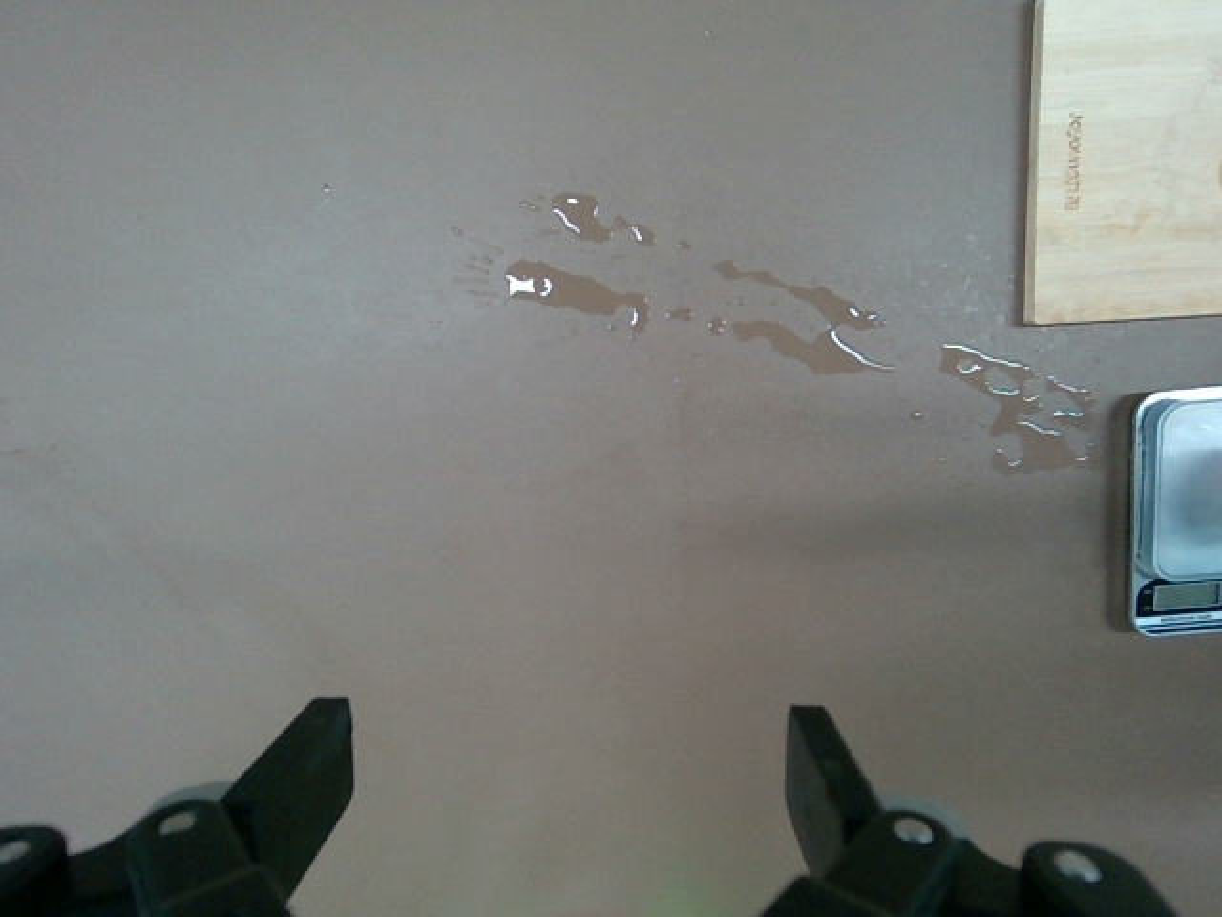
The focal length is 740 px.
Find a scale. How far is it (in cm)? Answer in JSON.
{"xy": [1177, 425], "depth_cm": 56.3}
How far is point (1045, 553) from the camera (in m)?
0.620
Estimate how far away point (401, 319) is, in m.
0.594
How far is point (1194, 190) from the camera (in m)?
0.559
